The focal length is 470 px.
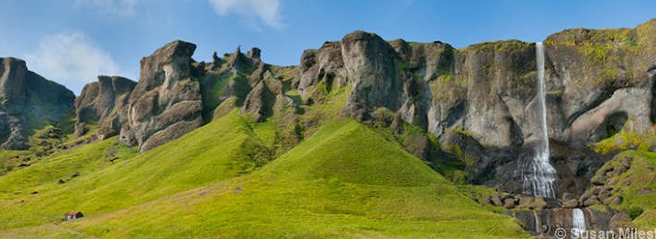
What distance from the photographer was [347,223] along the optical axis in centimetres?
7189

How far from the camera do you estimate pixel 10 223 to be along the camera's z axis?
263ft

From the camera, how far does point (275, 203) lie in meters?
79.7

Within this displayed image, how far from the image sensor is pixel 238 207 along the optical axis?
76.3m

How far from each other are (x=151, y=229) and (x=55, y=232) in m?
17.2

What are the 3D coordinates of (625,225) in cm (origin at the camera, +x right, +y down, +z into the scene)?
(4738, 1693, 7425)

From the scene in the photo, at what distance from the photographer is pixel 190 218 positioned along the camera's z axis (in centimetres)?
7097

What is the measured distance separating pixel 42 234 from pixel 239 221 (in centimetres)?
2942

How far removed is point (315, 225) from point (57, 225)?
4331cm

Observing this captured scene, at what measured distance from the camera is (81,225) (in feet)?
245

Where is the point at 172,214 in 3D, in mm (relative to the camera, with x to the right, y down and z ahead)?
(-24475, 15035, 74192)

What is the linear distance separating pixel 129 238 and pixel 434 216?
155 ft

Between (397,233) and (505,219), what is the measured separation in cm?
2265

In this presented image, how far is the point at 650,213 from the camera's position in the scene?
7445 cm

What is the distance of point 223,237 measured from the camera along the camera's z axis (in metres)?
61.6

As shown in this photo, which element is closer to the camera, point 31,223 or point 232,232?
point 232,232

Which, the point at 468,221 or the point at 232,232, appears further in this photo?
the point at 468,221

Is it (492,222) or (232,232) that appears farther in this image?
(492,222)

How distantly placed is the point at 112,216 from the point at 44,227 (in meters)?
10.0

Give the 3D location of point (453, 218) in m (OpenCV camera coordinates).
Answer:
(21.16, 16.65, 78.67)

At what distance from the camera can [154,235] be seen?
208 ft
